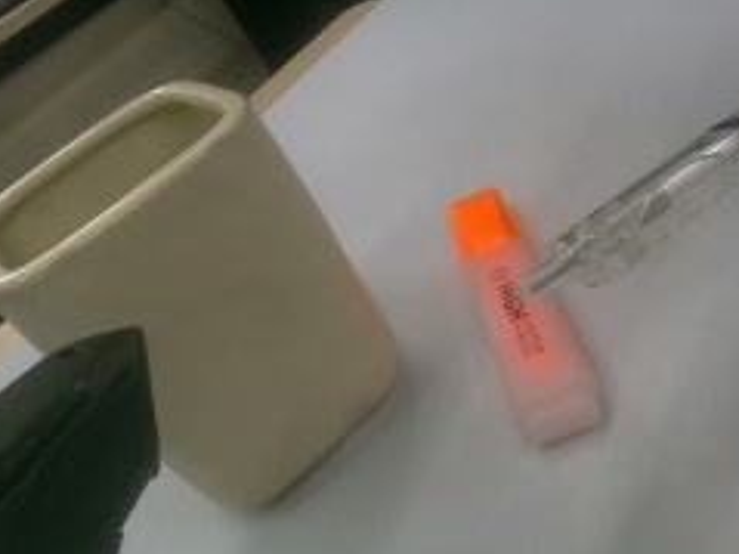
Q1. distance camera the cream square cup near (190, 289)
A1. The distance from the camera to the cream square cup near (190, 289) is 169 mm.

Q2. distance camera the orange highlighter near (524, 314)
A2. The distance from the camera to the orange highlighter near (524, 314) is 209 mm.

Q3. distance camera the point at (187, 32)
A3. The distance from the camera to the point at (187, 32) is 1711 mm.

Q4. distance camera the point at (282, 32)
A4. The distance from the camera to the point at (282, 32) is 1475 mm.

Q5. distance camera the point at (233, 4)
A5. The distance from the camera to the point at (233, 4) is 1468 mm.

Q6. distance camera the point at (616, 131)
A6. The distance from the camera to the point at (616, 131) is 285 mm.

